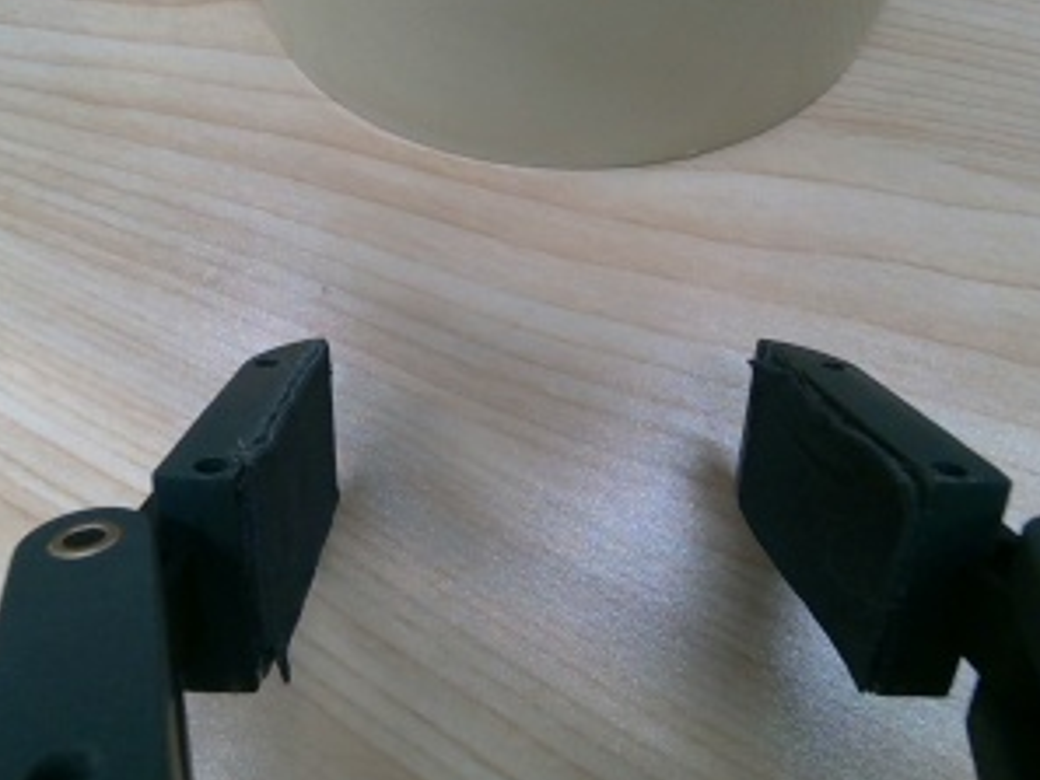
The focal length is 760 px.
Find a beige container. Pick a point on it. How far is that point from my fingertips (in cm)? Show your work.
Where the fingertips would meet: at (535, 414), depth: about 11.2 cm
Beige container: at (530, 57), depth: about 12.3 cm
Forward = object depth - fingertip depth = 12.3 - 11.2 = 1.1 cm
Right of the fingertips: about 0.0 cm
Down from the fingertips: about -5.7 cm
Distance = sqrt(forward^2 + right^2 + down^2) = sqrt(1.1^2 + 0.0^2 + (-5.7)^2) = 5.8 cm
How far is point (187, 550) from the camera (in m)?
0.066
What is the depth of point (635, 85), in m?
0.126
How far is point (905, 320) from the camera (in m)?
0.120
